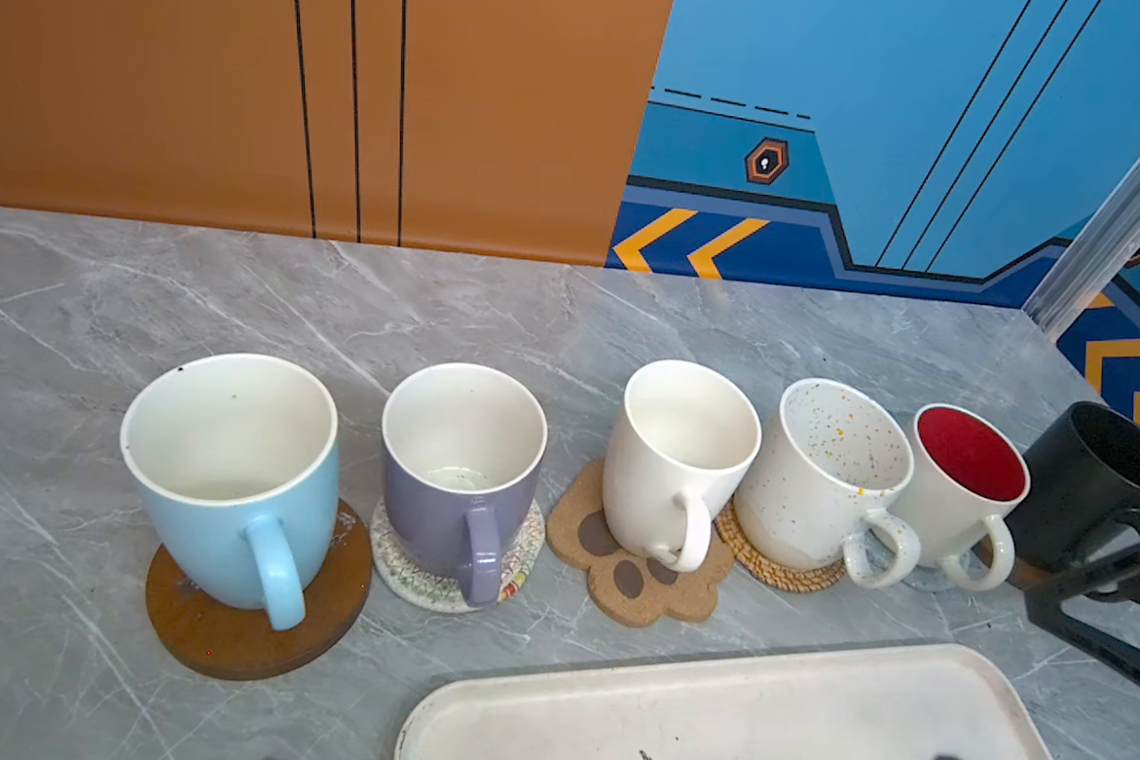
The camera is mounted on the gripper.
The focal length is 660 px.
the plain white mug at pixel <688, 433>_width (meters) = 0.07
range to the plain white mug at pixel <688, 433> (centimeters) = 42
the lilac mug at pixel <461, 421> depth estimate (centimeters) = 40
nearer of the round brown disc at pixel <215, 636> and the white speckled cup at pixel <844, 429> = round brown disc
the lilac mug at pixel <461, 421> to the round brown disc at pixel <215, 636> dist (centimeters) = 16
